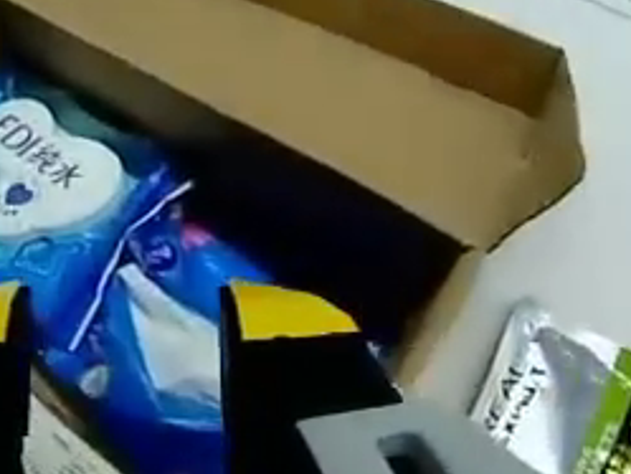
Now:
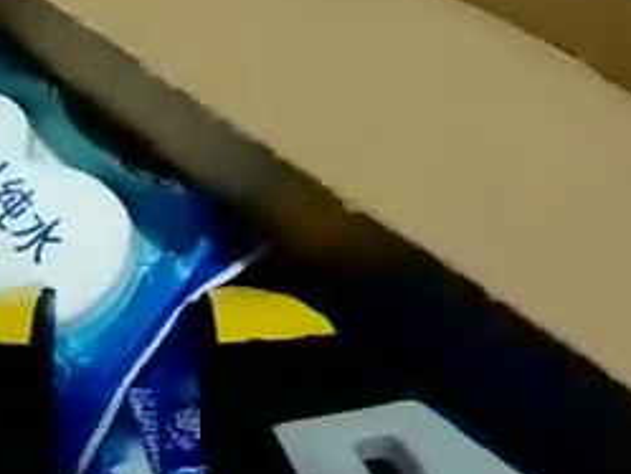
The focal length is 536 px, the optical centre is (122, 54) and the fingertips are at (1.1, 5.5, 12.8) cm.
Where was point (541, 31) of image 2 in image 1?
[399, 54]
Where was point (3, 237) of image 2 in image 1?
[43, 176]
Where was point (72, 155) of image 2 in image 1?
[82, 130]
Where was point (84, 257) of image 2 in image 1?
[94, 184]
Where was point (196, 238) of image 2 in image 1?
[159, 166]
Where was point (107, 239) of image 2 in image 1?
[108, 173]
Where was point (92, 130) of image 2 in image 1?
[96, 114]
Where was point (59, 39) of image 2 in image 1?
[76, 60]
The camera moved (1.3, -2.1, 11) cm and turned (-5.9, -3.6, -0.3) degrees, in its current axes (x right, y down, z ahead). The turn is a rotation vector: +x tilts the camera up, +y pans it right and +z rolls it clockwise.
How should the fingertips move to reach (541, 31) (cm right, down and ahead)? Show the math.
In image 1: (399, 54)
Lens distortion: too large to triangulate
Depth ≈ 15.5 cm
Right of the camera ≈ 15.7 cm
Down from the camera ≈ -0.8 cm
Offset = (right, down, depth) - fingertips = (15.7, -0.8, 15.5) - (1.1, 5.5, 12.8) = (14.6, -6.3, 2.7) cm
Between the fingers? no
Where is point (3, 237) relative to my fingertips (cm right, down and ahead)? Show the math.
In image 1: (43, 176)
Lens distortion: noticeable, but triangulation still works here
Without the rotation = (43, 176) rotated by (5.9, 3.6, 0.3) degrees = (78, 118)
Shift in y = 118 - 237 = -119 px
Pixels from centre = 118 - 54 = 64 px
Depth = (focal length × move down - pixels from centre × move ahead) / shift = (536 × (-2.1) - 64 × 11) / (-119) = (-1125.6 - 704) / (-119) = -1829.6 / (-119) = 15.4 cm
Right of the camera ≈ -3.6 cm
Down from the camera ≈ 5.6 cm
Offset = (right, down, depth) - fingertips = (-3.6, 5.6, 15.4) - (1.1, 5.5, 12.8) = (-4.7, 0.1, 2.6) cm
Between the fingers? no
